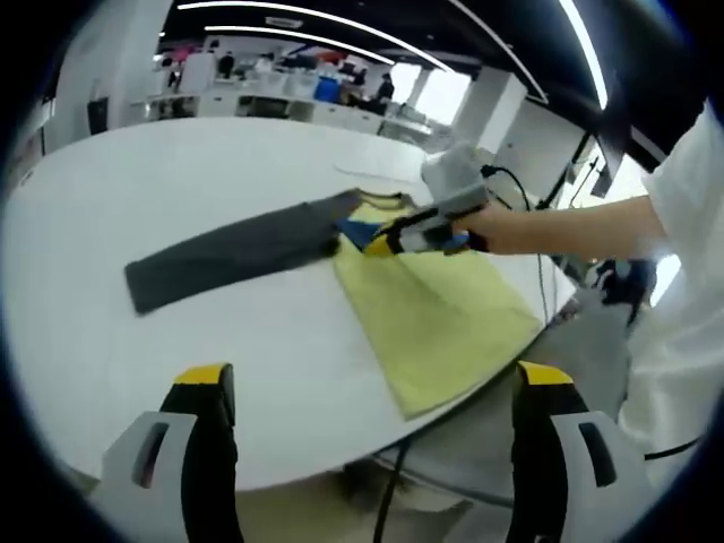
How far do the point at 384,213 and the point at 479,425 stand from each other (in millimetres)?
422

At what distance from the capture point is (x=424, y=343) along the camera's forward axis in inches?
11.09

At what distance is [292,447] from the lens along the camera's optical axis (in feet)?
0.489

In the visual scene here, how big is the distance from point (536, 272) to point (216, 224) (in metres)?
0.793

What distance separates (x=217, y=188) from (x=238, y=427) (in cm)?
40.5

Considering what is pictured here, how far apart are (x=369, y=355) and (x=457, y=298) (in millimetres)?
195

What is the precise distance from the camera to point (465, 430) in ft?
0.696

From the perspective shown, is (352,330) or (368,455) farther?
(352,330)

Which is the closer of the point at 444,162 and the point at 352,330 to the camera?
the point at 444,162

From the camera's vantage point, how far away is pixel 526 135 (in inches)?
149.39

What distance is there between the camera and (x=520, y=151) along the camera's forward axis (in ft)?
13.141

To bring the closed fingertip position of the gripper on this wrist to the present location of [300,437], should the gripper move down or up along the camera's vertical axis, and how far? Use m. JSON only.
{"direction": "down", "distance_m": 0.095}

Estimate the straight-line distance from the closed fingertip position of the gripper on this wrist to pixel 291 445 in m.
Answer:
0.121

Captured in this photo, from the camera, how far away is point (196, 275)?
23.1cm

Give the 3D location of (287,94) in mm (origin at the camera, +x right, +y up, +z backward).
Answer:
(-841, 1721, -1857)

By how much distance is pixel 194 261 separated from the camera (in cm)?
24.3

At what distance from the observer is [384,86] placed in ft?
12.987

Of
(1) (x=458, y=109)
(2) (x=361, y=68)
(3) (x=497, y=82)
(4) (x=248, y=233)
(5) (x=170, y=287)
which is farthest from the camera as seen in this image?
(1) (x=458, y=109)

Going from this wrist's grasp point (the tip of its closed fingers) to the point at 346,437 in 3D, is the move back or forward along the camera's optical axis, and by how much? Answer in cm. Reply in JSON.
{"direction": "forward", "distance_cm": 4.8}

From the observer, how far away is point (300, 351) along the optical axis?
0.729 ft

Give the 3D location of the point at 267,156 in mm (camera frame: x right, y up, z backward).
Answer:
(-272, 285, -540)

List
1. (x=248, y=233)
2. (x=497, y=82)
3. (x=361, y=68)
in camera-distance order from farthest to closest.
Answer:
(x=361, y=68) > (x=497, y=82) > (x=248, y=233)

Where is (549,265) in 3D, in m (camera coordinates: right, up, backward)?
(0.655, 0.001, -0.709)

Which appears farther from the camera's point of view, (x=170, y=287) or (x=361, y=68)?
(x=361, y=68)

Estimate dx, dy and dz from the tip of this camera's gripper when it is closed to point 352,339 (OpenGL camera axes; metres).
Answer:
(-0.018, -0.031, -0.130)

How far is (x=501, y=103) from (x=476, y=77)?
2313mm

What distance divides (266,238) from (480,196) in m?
0.287
